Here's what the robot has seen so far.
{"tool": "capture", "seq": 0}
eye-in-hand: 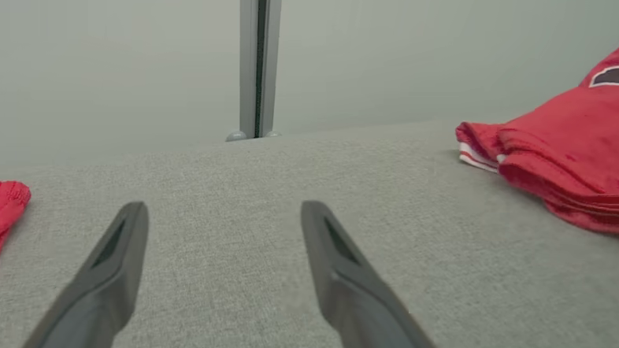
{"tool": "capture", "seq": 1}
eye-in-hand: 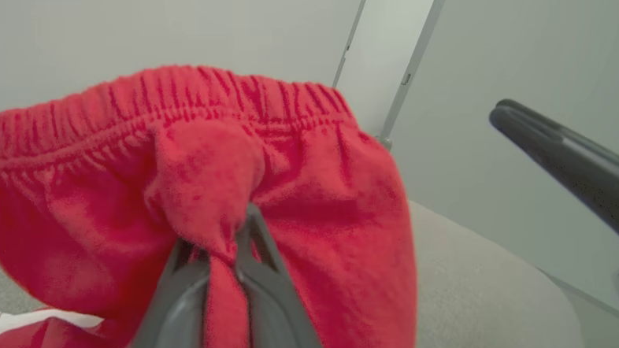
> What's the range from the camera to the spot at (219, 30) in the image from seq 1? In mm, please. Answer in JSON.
{"result_mm": 835}
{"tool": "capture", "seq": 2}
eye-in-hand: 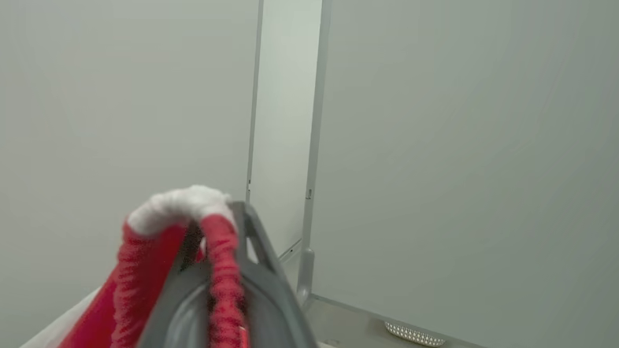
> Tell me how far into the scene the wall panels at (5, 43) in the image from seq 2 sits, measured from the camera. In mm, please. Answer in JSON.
{"result_mm": 531}
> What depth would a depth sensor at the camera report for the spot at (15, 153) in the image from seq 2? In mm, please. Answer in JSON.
{"result_mm": 570}
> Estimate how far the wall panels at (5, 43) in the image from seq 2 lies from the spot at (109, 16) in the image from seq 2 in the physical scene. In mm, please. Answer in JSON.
{"result_mm": 213}
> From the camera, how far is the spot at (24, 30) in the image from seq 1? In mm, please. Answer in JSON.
{"result_mm": 504}
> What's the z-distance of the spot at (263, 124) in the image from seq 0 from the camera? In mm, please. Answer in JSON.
{"result_mm": 734}
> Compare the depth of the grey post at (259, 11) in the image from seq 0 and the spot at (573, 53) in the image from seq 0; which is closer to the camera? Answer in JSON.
{"result": "grey post at (259, 11) in the image from seq 0"}
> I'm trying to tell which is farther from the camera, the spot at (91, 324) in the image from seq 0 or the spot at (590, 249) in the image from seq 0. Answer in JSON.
{"result": "spot at (590, 249) in the image from seq 0"}
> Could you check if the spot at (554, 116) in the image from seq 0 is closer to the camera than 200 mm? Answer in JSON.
{"result": false}
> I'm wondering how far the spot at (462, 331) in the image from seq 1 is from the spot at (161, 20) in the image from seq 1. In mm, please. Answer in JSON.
{"result_mm": 684}
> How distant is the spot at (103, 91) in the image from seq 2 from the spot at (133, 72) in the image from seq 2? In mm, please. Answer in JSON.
{"result_mm": 83}
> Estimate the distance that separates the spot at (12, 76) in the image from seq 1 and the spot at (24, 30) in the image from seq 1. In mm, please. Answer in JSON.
{"result_mm": 73}
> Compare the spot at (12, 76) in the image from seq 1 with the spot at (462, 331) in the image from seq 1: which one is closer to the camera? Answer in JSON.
{"result": "spot at (462, 331) in the image from seq 1"}
